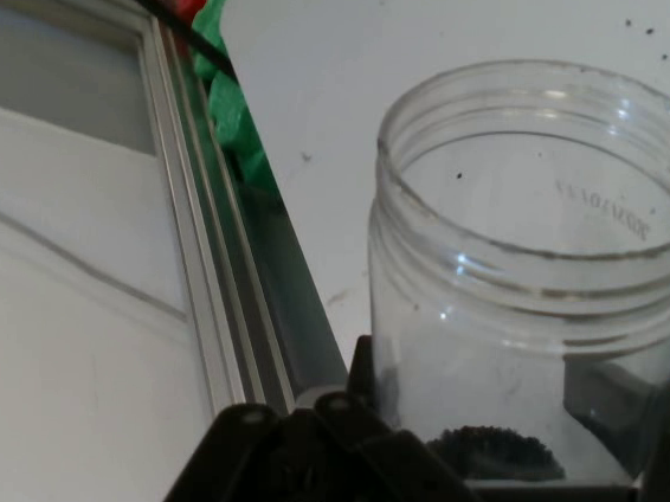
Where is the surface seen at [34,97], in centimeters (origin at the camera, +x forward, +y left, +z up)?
(79.5, 32.9, 16.8)

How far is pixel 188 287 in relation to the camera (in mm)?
698

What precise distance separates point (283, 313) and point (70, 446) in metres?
0.24

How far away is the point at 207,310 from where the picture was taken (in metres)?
0.65

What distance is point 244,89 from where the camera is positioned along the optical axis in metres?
0.66

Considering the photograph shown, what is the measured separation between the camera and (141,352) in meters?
0.64

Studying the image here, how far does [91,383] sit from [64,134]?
0.32 m

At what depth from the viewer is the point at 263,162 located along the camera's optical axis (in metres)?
0.84

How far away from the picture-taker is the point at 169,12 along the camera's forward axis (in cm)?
72.4

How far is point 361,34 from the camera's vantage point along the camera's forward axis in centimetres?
52.2

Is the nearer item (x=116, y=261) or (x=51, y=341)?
(x=51, y=341)

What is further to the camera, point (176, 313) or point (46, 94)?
point (46, 94)

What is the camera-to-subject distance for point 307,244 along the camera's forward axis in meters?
0.52

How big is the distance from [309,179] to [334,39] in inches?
4.39

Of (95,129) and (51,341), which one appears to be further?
(95,129)

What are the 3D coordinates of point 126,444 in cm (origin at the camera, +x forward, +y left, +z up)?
(56.9, 16.4, -15.2)

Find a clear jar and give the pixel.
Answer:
(547, 280)

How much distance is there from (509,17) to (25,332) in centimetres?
43.9
